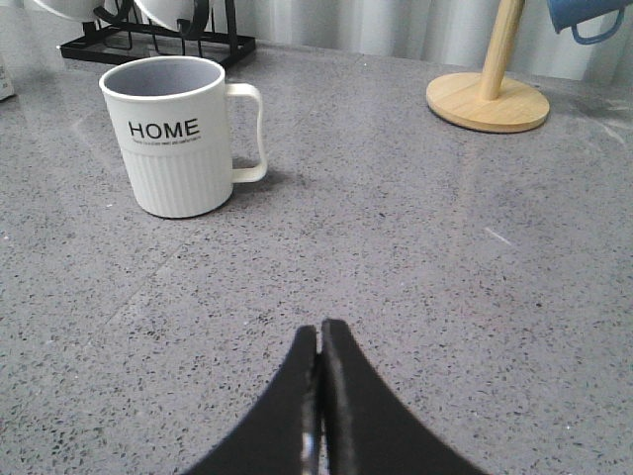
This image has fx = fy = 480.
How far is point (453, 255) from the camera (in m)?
0.328
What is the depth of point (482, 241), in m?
0.341
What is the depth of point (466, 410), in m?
0.236
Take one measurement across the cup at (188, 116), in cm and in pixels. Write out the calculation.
Real size ≈ 11.3 cm
Edge pixels: (169, 56), (217, 207)
Size in pixels = sqrt((217 - 169)^2 + (207 - 56)^2) = 158 px
